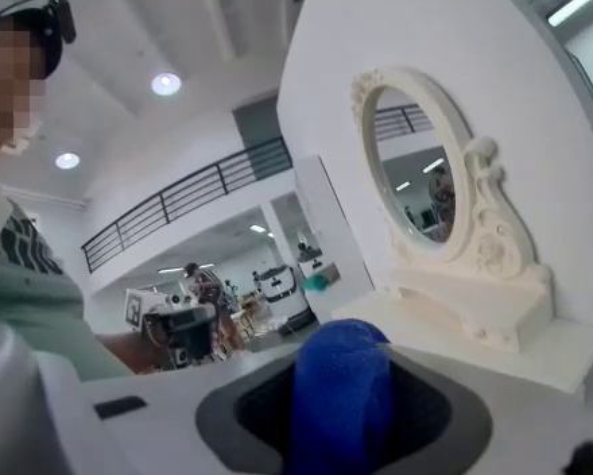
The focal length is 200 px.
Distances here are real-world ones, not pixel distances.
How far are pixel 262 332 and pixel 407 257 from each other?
6.422 ft

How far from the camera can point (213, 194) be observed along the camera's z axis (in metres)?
4.32

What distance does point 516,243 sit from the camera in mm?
266

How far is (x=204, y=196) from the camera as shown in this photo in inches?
169.45

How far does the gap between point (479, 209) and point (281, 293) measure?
3167mm

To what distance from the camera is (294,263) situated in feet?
13.39

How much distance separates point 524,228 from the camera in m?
0.25

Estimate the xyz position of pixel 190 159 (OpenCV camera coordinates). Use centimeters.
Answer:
(-241.0, -171.2, 437.9)

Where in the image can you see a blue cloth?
(338, 421)

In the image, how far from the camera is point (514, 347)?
0.22 meters

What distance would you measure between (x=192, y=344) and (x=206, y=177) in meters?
4.58

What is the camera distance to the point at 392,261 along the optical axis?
1.06 m

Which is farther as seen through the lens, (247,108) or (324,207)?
(247,108)

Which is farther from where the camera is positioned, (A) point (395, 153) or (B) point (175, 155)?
(B) point (175, 155)

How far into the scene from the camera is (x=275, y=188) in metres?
4.13

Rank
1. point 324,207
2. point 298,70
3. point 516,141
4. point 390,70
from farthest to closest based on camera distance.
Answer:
point 324,207
point 298,70
point 390,70
point 516,141

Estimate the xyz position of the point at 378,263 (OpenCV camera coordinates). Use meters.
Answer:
(0.586, 0.192, 1.384)

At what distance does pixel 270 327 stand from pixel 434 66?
2529 mm
